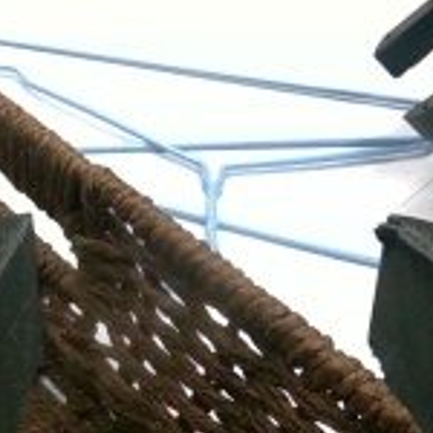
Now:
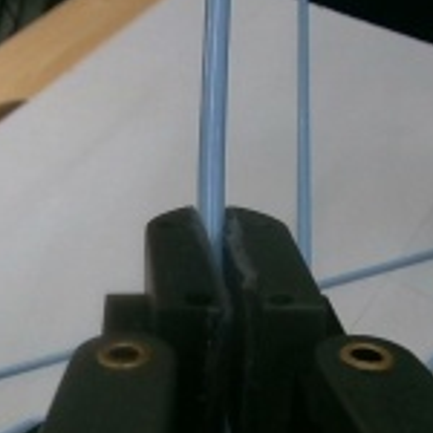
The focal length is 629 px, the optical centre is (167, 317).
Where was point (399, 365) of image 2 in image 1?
on the gripper
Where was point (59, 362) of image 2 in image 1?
[148, 151]
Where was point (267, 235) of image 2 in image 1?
on the gripper
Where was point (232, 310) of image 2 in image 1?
on the gripper
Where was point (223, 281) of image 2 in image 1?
on the gripper
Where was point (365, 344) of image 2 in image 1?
on the gripper
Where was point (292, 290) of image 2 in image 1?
on the gripper
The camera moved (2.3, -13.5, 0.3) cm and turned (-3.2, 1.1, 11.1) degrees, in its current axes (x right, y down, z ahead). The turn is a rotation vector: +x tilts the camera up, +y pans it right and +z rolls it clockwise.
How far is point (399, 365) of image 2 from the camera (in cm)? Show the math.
Match in image 1: it moves with the camera, so can't triangulate
Depth ≈ 7.9 cm
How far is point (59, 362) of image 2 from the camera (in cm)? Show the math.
Match in image 1: (148, 151)
Lens distortion: small
Without the rotation = (148, 151) rotated by (3.2, -1.1, -11.1) degrees = (100, 121)
Parallax in y = 121 - 362 = -241 px
Pixels from centre = 121 - 317 = -196 px
Depth = (focal length * move down - pixels from centre * move ahead) / parallax = (629 * (-13.5) - (-196) * 0.3) / (-241) = (-8491.5 - (-58.8)) / (-241) = -8432.7 / (-241) = 35.0 cm
